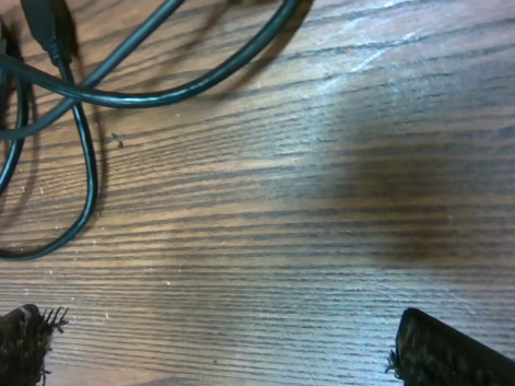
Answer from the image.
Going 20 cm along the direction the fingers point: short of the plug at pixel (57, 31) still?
no
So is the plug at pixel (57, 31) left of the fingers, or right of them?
left
